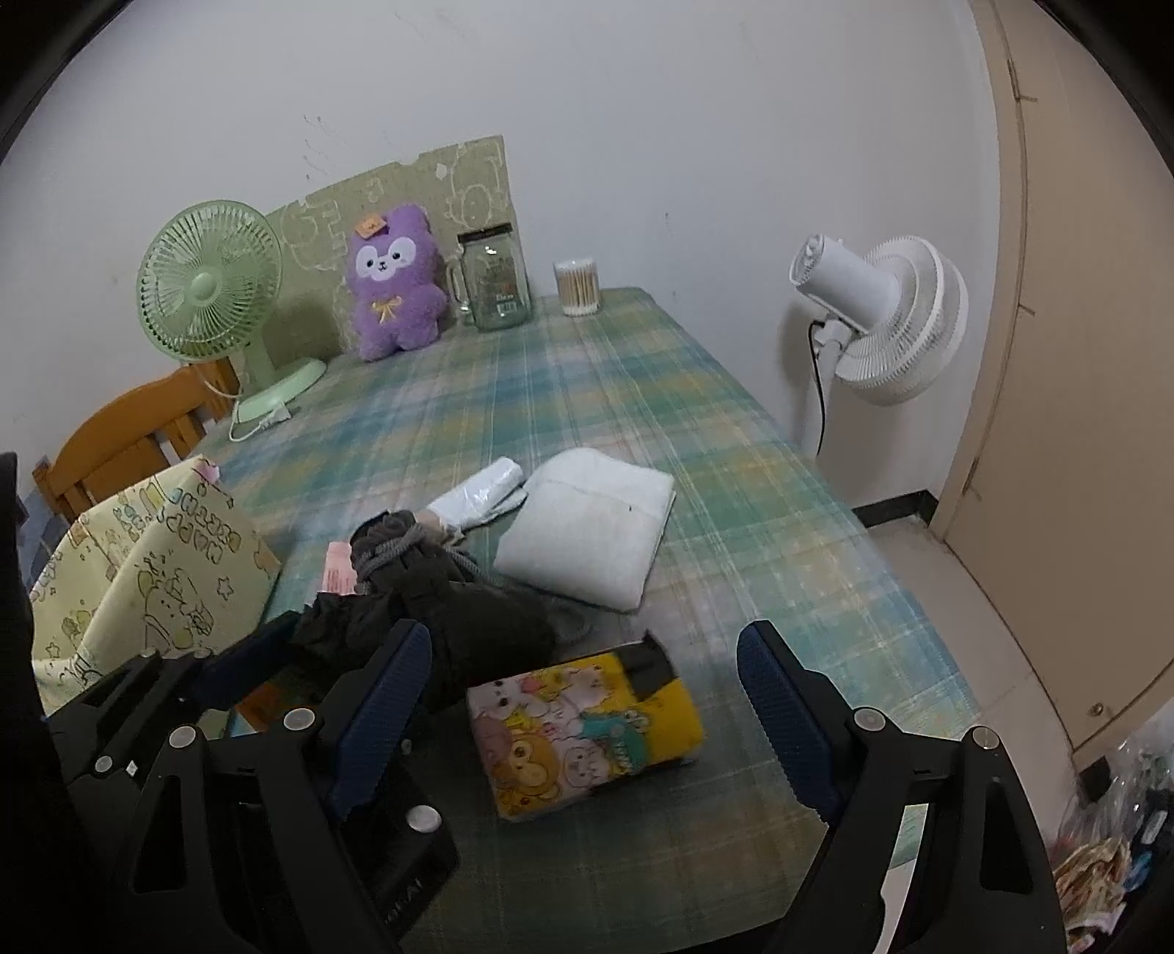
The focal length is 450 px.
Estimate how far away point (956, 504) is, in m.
0.946
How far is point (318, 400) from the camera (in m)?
0.496
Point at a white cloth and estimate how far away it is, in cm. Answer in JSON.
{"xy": [585, 538], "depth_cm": 20.8}
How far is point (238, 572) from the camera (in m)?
0.210
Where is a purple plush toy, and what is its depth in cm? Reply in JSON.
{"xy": [393, 256], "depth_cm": 50.8}
